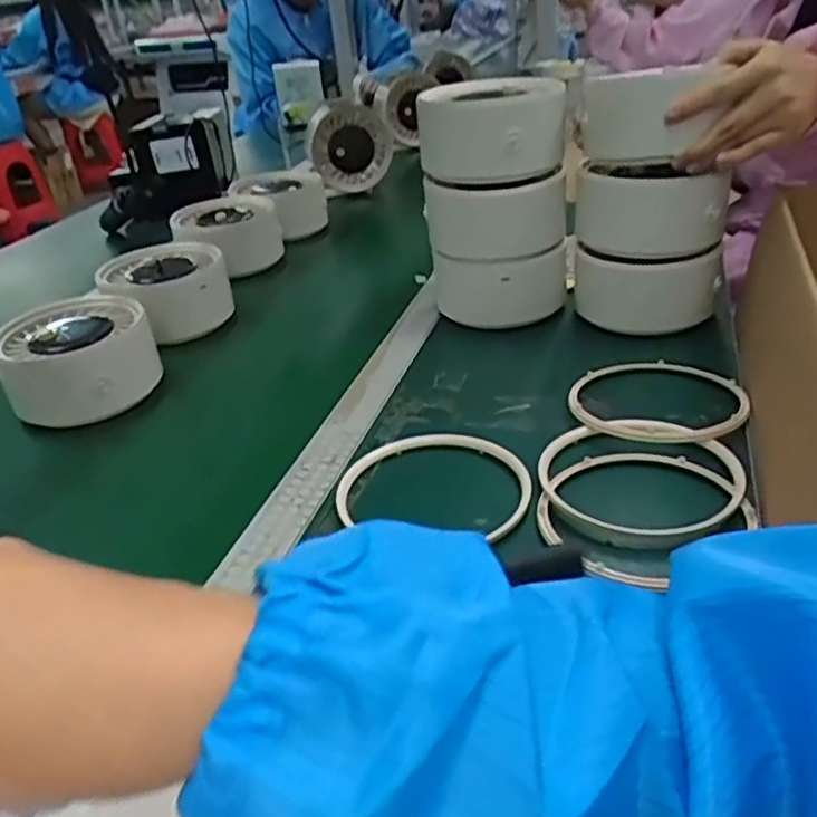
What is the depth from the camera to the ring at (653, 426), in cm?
60.4
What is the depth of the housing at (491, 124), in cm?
72.6
